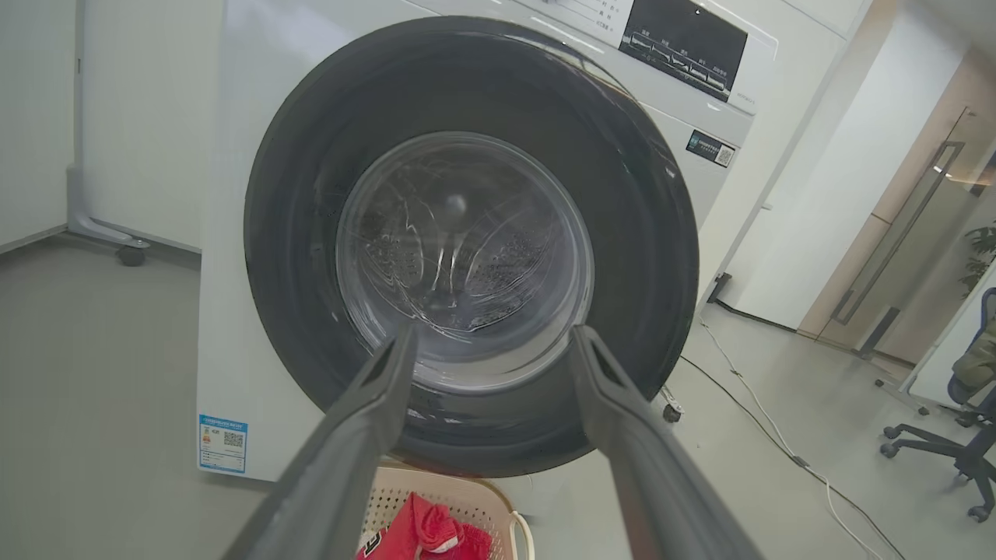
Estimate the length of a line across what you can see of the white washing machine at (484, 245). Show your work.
Physical span ≈ 51.5 cm
Edge pixels: (205, 221), (696, 264)
Span in pixels = √((696 - 205)² + (264 - 221)²) = 493 px
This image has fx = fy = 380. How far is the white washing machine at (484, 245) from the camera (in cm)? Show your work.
Depth = focal length · physical span / span in pixels = 380 · 51.5 / 493 = 39.7 cm
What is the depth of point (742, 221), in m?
1.115
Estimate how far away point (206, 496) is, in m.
0.551
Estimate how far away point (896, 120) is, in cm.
257.0
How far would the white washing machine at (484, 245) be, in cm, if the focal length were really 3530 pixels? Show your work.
Depth = focal length · physical span / span in pixels = 3530 · 51.5 / 493 = 368.8 cm
